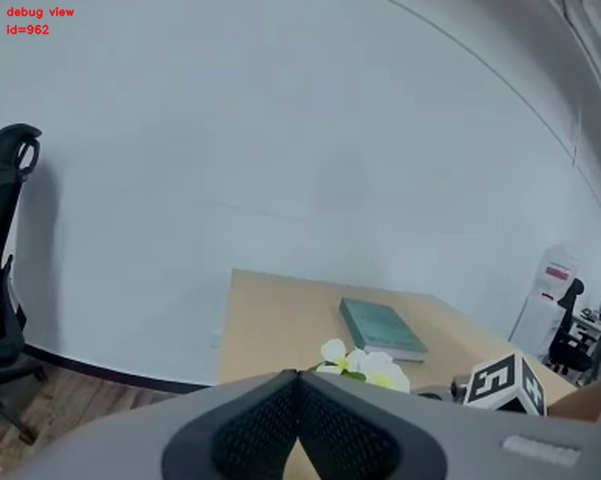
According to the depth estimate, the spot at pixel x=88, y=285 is 76 cm from the camera.
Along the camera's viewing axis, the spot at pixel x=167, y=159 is 76 cm out.
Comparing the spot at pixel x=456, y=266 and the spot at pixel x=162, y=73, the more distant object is the spot at pixel x=456, y=266.
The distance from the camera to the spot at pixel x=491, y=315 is 134 cm.
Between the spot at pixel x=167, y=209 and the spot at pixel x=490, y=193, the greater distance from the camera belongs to the spot at pixel x=490, y=193.
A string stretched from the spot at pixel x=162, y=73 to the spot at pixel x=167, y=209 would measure 51 cm.
